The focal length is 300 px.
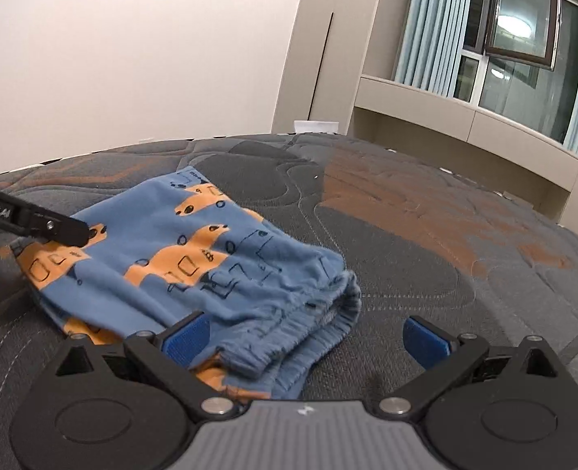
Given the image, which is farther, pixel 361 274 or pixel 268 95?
pixel 268 95

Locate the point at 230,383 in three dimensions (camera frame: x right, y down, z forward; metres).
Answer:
(-0.028, 0.069, 0.129)

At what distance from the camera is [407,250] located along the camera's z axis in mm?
338

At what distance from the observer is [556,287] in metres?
0.33

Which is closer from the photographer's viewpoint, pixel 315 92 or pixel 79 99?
pixel 79 99

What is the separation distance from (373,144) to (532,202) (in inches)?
54.22

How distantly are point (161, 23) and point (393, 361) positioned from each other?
61.77 inches

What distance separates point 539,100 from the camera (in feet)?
5.09

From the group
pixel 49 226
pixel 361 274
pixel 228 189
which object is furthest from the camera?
pixel 228 189

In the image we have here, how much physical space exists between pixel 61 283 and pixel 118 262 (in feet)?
0.14

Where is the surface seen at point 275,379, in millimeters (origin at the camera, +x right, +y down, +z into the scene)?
(-7, 71, 138)

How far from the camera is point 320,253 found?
219 millimetres

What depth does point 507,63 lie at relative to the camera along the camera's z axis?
1.58m

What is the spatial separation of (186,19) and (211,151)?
1.15m

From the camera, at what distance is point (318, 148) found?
803mm

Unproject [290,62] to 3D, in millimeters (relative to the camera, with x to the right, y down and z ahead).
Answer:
(-7, -1168, 1823)

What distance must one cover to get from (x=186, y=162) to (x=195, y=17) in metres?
1.26

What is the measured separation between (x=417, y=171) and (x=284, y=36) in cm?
148.9

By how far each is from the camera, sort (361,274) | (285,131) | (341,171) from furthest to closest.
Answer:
1. (285,131)
2. (341,171)
3. (361,274)

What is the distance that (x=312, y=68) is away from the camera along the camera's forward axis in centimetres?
175.1

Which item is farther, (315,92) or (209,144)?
(315,92)

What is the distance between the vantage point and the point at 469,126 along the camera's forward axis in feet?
4.40

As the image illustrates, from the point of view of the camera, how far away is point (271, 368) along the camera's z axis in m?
0.14
